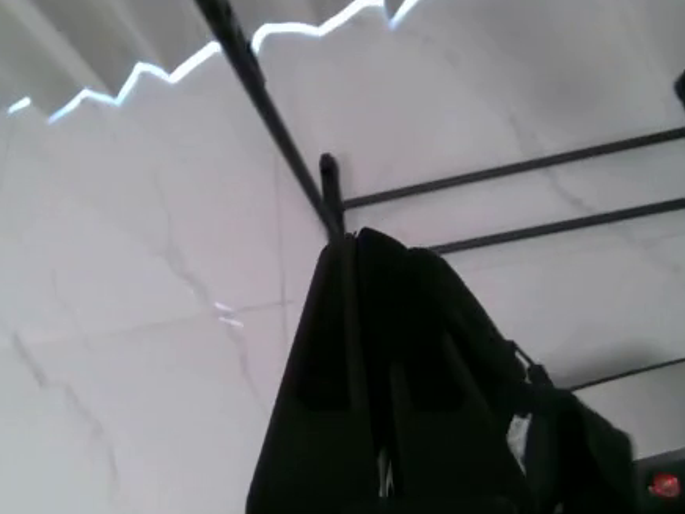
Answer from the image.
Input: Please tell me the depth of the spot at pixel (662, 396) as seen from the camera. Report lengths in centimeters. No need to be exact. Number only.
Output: 61
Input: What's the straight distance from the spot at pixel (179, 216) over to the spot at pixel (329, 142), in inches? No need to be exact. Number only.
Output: 15
